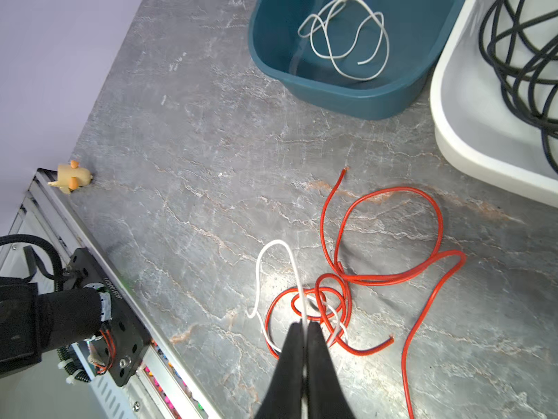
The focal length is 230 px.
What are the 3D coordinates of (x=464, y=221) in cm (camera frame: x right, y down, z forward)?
(14.9, 0.9, 17.3)

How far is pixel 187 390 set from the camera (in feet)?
0.957

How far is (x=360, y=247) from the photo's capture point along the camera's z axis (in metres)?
0.209

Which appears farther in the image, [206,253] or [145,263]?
[145,263]

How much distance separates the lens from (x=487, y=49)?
0.547ft

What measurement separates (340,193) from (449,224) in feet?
0.308

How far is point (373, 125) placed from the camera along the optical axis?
21.4 centimetres

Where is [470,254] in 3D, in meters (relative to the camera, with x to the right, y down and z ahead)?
(0.150, 0.033, 0.170)

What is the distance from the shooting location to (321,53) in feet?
0.799

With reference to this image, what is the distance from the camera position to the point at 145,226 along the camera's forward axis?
1.143 feet

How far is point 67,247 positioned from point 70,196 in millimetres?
83

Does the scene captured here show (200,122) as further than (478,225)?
Yes

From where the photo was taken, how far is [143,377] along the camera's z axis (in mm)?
321

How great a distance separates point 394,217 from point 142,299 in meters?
0.330

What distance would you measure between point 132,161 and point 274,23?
28.4 centimetres

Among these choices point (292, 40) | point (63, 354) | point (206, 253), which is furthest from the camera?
point (63, 354)

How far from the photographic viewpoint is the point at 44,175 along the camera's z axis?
507 mm
